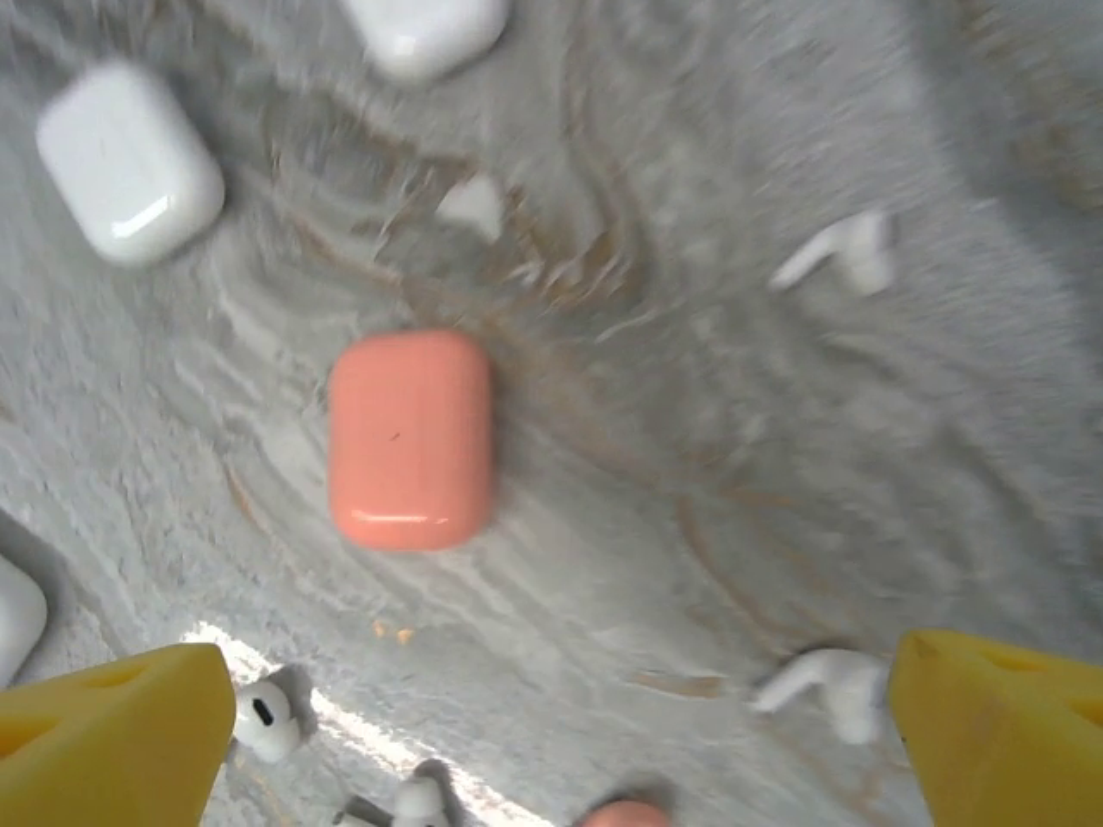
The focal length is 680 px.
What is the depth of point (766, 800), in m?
0.17
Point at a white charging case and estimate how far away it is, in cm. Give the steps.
Position in the image: (131, 167)
Edges: (76, 80), (179, 246)
Apparent size = sqrt((179 - 76)^2 + (246 - 80)^2) = 195 px
Actual size: about 5.8 cm
Distance = focal length * actual size / apparent size = 680 * 5.8 / 195 = 20.2 cm
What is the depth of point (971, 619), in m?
0.17
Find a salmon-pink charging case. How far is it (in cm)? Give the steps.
Position in the image: (411, 474)
Edges: (411, 333), (411, 550)
Apparent size = 550 - 333 = 217 px
Actual size: about 5.7 cm
Distance = focal length * actual size / apparent size = 680 * 5.7 / 217 = 17.9 cm
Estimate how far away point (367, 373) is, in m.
0.18
